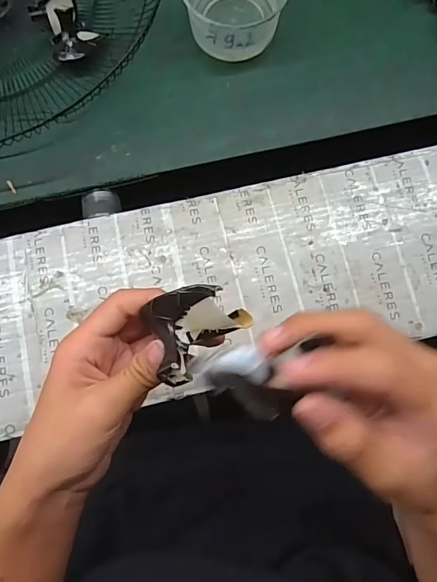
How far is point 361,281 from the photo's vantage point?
0.43 metres

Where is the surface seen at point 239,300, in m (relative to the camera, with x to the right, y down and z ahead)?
(0.022, 0.008, 0.424)

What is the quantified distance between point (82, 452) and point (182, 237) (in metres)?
0.24

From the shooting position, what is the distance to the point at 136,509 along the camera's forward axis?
376 mm

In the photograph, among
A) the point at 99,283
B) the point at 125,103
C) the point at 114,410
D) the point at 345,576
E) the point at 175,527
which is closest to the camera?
the point at 114,410

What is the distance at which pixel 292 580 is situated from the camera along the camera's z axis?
0.30 meters

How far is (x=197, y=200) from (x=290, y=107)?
0.541 feet

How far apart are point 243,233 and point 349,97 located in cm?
22.4

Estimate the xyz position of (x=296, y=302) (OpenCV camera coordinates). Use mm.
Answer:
(78, 11, 424)

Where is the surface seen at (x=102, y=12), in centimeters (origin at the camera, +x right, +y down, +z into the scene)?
(-14.3, -34.6, 50.0)

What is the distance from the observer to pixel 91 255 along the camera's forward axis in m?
0.43

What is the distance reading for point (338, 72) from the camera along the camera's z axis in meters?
0.49

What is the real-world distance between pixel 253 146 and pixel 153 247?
16.6 centimetres

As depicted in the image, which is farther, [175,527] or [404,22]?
[404,22]

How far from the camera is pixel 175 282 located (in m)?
0.43

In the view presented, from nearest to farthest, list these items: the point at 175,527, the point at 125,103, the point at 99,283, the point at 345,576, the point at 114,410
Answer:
the point at 114,410, the point at 345,576, the point at 175,527, the point at 99,283, the point at 125,103

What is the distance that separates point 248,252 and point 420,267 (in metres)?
0.18

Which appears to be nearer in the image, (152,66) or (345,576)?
(345,576)

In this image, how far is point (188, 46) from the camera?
19.36 inches

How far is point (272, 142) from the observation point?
475 mm

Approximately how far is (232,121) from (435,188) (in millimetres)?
237

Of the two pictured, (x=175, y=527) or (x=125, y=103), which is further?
(x=125, y=103)

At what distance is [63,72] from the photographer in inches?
19.13
